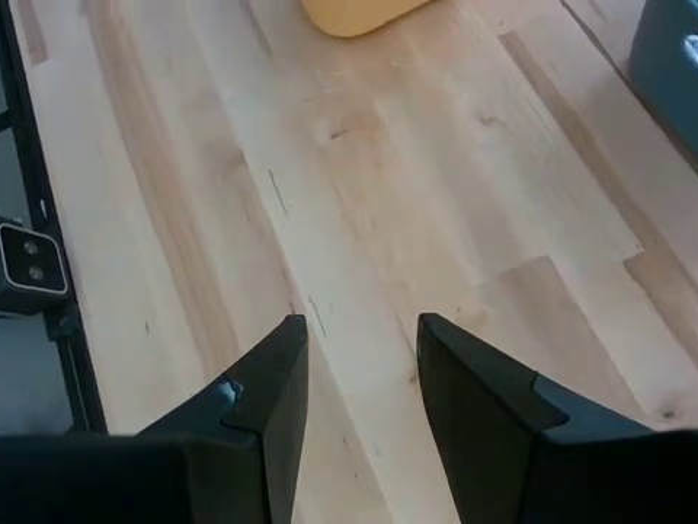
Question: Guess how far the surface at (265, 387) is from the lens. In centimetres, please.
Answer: Maybe 6.9 cm.

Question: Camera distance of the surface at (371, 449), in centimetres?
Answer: Somewhere near 24.9 cm.

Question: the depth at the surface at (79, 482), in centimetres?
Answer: It's about 3.3 cm away.

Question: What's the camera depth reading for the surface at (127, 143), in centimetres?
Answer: About 32.9 cm.

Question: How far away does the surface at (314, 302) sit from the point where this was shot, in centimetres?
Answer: Estimated at 27.5 cm.

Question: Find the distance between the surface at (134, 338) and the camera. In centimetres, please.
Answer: I'd estimate 29.0 cm.

